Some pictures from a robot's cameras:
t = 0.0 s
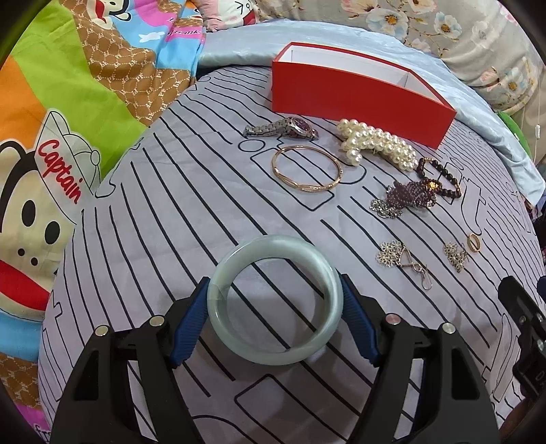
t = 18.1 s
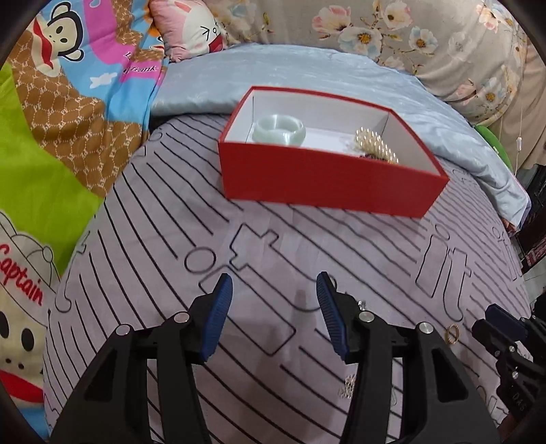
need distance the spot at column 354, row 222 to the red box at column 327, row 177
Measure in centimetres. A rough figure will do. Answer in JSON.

{"answer_cm": 5}

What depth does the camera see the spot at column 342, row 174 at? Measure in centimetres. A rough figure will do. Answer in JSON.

{"answer_cm": 17}

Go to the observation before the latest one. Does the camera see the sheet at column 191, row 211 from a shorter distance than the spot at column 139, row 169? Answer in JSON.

{"answer": true}

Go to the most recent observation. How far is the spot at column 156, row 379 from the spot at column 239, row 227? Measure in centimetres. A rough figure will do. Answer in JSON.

{"answer_cm": 15}

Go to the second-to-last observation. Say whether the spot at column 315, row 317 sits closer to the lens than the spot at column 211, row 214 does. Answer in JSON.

{"answer": true}

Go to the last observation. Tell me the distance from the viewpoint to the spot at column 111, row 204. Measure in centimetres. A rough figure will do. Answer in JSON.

{"answer_cm": 19}

